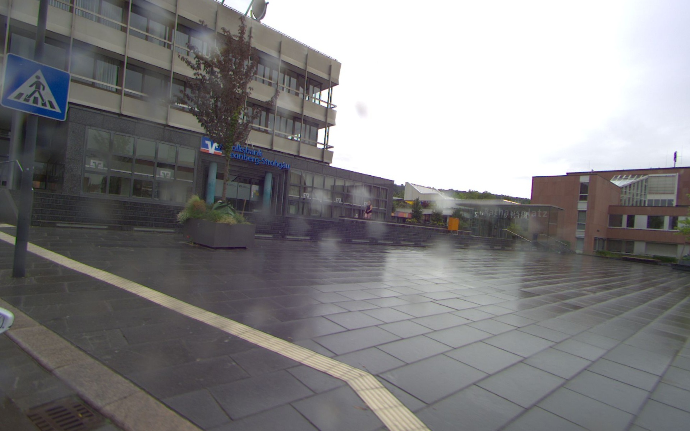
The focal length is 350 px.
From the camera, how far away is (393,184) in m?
31.0

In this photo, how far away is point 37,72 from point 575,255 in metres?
51.3

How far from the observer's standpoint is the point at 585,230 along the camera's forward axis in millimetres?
43363

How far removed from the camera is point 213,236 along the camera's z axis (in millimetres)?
9975

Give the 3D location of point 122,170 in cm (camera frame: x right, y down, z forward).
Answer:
(-1112, -263, 1757)

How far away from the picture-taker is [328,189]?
26.5m

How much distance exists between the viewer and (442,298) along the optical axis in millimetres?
7073

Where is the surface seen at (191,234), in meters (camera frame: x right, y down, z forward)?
(-4.59, 0.26, 10.48)

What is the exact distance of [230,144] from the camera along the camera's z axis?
1082cm

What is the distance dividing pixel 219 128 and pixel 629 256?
45.1m

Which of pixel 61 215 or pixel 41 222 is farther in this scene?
pixel 61 215

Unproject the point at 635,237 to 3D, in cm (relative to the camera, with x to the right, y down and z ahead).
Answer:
(3652, 146, 4478)

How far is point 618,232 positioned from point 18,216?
57.5 m

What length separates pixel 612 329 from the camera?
617 cm

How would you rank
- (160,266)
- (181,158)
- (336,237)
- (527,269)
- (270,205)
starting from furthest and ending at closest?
(270,205), (181,158), (336,237), (527,269), (160,266)

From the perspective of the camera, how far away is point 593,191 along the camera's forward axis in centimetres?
4295

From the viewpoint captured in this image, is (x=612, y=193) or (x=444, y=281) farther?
(x=612, y=193)

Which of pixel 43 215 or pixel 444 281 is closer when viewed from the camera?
pixel 444 281

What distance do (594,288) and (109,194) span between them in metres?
20.7

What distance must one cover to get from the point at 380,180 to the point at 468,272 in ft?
61.7

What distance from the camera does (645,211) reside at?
44.2 metres

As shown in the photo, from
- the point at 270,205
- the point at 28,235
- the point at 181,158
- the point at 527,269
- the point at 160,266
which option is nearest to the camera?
the point at 160,266

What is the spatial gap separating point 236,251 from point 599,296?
33.9ft
